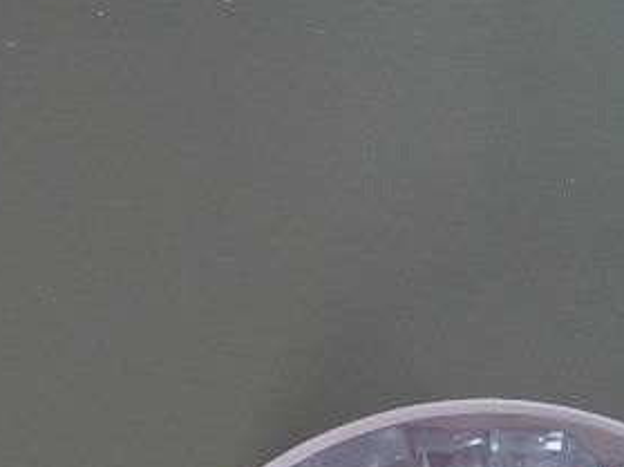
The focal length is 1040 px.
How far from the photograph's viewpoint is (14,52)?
0.348 meters

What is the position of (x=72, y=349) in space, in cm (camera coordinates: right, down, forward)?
(-8.0, 3.9, 34.1)

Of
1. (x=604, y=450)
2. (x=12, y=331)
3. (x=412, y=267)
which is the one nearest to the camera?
(x=604, y=450)

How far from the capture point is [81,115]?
349 millimetres

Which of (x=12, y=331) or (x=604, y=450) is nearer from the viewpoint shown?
(x=604, y=450)

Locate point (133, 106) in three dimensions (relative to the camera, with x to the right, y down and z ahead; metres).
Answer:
(-0.060, -0.043, 0.352)

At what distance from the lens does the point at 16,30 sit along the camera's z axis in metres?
0.349

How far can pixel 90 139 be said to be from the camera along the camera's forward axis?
34.9cm

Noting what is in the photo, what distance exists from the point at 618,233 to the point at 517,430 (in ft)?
0.337

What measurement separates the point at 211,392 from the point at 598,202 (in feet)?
0.482

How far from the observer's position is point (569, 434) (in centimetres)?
29.1

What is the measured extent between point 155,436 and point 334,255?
0.086 m

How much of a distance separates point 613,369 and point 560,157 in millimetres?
75

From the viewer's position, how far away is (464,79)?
0.370 metres

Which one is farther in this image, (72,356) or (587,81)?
(587,81)

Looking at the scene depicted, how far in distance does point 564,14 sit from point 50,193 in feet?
0.609

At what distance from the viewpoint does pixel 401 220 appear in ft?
1.187

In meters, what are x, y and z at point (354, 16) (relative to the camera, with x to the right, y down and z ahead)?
(0.014, -0.073, 0.367)

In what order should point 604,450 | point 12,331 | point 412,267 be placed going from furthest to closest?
point 412,267 > point 12,331 > point 604,450

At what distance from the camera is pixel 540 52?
14.74 inches

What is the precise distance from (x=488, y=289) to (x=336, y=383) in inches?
2.40

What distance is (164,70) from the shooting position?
35.5 cm
